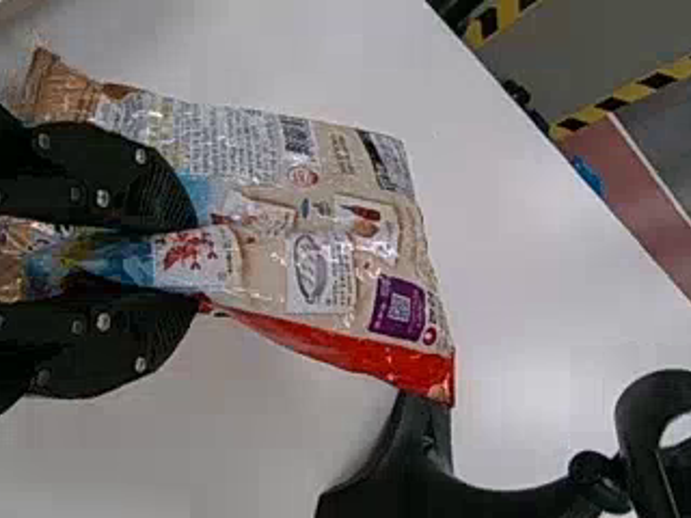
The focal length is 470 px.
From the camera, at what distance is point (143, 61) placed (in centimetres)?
26.4

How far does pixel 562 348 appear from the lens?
0.463m

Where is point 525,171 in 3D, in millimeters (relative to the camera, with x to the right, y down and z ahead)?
(202, -98, 525)

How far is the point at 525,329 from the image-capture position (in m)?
0.432

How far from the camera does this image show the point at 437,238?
0.387 m

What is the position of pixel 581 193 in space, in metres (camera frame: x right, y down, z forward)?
(0.308, -0.086, 0.611)

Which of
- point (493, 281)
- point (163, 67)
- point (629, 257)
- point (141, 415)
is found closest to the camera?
point (141, 415)

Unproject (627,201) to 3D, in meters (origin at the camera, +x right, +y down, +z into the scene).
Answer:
(1.675, -0.341, 2.777)

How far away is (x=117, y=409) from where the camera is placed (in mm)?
217

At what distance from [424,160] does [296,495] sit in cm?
27.2

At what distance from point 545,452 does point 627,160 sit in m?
2.469

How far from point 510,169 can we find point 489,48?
188.0 cm

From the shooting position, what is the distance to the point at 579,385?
1.513 ft

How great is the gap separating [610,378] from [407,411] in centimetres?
31.0

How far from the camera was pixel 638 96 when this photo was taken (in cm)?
202.2

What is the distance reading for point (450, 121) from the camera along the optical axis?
0.443m

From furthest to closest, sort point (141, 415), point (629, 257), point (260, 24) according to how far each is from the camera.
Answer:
point (629, 257) > point (260, 24) > point (141, 415)

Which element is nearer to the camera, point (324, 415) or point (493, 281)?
point (324, 415)

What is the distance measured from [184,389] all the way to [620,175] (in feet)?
9.243

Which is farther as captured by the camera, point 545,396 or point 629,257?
point 629,257

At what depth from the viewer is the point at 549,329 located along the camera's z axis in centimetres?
45.8

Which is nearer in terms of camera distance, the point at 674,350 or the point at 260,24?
the point at 260,24

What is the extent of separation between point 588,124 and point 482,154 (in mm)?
2067
